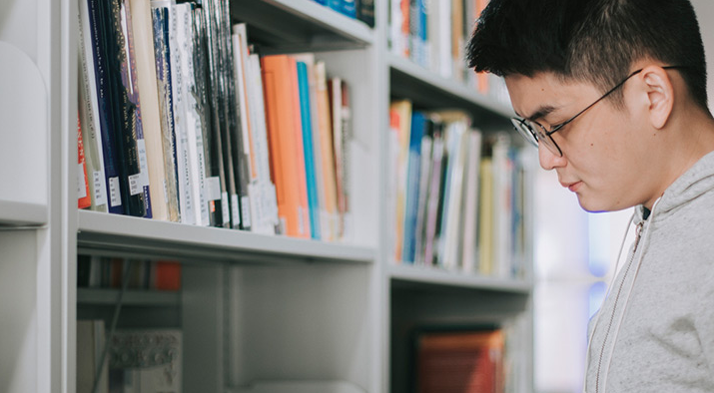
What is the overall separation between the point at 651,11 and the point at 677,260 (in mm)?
316

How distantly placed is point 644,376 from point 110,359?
990 mm

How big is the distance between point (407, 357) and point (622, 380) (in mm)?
1545

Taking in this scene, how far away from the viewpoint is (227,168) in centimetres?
155

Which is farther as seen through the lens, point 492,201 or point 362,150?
point 492,201

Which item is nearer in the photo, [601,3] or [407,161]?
[601,3]

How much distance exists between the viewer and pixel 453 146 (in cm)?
237

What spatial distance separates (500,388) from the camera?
2.55 metres

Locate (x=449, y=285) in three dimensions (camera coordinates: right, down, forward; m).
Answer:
(0.22, 0.21, 2.44)

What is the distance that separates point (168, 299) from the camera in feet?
6.37

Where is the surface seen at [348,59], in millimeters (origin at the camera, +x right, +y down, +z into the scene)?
(-16, -253, 1946)

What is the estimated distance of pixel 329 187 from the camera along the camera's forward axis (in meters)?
1.83

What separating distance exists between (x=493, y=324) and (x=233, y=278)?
858 mm

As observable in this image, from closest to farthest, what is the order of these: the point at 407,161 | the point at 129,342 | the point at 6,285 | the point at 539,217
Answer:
1. the point at 6,285
2. the point at 129,342
3. the point at 407,161
4. the point at 539,217

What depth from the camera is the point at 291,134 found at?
5.67ft

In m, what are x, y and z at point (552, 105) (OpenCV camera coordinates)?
(0.24, -0.11, 1.29)

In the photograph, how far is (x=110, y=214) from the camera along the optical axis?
1.25 meters

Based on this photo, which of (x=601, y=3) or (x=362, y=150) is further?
(x=362, y=150)

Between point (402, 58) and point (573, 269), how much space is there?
7130mm

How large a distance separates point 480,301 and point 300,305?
896 mm

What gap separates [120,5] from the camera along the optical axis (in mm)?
1365

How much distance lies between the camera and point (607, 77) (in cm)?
124

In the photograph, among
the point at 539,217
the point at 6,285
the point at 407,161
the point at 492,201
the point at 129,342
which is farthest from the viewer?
the point at 539,217
